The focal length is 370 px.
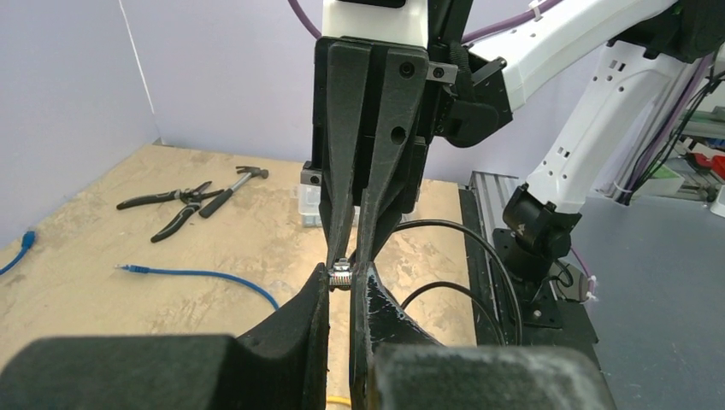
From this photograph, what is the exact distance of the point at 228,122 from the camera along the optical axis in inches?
32.27

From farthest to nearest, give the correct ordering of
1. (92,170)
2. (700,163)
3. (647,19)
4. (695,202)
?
(700,163) → (695,202) → (92,170) → (647,19)

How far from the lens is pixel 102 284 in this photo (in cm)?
50.5

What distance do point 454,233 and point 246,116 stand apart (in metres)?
0.51

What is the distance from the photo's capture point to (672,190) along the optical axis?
0.77 meters

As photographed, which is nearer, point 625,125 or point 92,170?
point 625,125

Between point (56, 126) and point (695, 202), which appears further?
point (695, 202)

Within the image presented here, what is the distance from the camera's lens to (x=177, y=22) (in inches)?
27.86

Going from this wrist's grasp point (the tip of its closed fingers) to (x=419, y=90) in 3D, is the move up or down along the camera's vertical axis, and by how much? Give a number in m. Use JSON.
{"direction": "up", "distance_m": 0.083}

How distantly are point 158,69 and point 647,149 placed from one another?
1000mm

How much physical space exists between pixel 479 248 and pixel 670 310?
281mm

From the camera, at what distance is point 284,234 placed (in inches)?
24.28

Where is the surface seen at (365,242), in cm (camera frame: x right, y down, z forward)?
(-0.1, 1.6, 17.4)

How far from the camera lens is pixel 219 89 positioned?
0.78 metres

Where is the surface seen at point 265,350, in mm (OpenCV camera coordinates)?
(-19, 26, 67)

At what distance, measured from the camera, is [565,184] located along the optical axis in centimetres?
44.2

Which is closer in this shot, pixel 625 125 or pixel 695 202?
pixel 625 125

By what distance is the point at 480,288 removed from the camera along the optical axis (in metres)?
0.55

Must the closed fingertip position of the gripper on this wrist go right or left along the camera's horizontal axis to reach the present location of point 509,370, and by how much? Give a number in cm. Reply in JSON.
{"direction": "right", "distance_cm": 2.0}

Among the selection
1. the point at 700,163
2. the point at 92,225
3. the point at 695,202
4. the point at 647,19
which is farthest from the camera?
the point at 700,163

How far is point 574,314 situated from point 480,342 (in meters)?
0.15

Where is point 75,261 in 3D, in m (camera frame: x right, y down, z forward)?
(-0.432, 0.079, 0.536)

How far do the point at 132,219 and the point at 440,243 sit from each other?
0.53m

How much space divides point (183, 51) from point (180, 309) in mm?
537

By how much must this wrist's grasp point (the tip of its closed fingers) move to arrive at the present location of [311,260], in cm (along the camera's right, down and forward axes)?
(-8.0, 5.8, 42.4)

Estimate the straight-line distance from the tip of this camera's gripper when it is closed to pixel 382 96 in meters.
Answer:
0.09

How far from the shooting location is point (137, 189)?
2.256 ft
